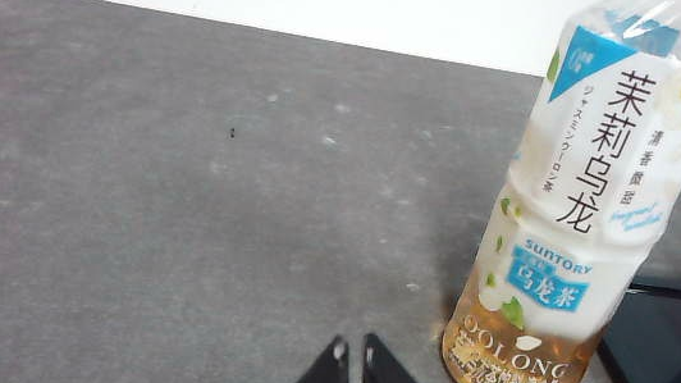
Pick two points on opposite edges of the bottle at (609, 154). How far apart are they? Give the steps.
Real span ≈ 5.7 cm
Edges: (530, 117), (679, 188)
Span in pixels = sqrt((679 - 530)^2 + (188 - 117)^2) = 165 px
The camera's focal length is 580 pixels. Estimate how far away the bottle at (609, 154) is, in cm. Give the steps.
Distance = focal length * real span / span in pixels = 580 * 5.7 / 165 = 20.0 cm
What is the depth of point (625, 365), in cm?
30.8
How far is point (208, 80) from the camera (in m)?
0.529
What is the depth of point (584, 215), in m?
0.213
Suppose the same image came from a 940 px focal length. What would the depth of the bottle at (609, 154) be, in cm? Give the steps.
Distance = focal length * real span / span in pixels = 940 * 5.7 / 165 = 32.5 cm
